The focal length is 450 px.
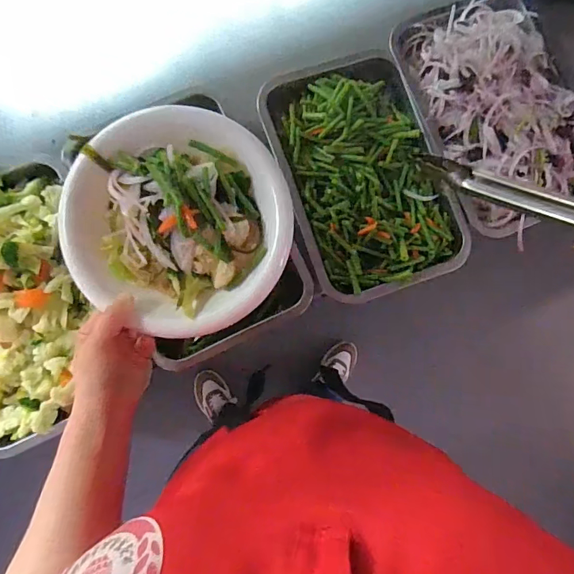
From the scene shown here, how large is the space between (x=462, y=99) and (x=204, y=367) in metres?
0.943

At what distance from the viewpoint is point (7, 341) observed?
49.2cm

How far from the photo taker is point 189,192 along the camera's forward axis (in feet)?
1.280

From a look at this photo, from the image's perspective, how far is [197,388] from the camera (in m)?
1.245

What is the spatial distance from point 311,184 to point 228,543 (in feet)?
1.421

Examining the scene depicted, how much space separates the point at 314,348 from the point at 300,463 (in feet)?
3.389

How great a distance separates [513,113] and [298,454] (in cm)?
50.4

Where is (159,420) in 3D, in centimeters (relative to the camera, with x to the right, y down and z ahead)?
(-34.8, 36.3, 121.5)

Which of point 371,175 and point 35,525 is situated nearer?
point 35,525

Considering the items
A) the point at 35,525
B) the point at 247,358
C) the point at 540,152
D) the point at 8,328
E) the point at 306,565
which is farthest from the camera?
the point at 247,358

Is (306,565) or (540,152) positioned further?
(540,152)

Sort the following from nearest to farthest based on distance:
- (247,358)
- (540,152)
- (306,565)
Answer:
(306,565)
(540,152)
(247,358)

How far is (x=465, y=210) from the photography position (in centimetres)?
55.9

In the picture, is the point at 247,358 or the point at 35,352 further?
the point at 247,358

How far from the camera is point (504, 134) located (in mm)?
553

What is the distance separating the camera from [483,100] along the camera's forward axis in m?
0.549

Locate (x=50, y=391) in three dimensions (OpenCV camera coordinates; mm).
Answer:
(-257, 114, 484)

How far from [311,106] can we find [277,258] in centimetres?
24.2

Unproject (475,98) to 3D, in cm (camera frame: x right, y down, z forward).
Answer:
(23.4, -23.4, 55.2)

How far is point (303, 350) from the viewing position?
50.66 inches

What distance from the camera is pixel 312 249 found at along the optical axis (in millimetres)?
536

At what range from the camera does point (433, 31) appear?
1.878ft

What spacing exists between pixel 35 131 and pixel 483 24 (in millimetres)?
579
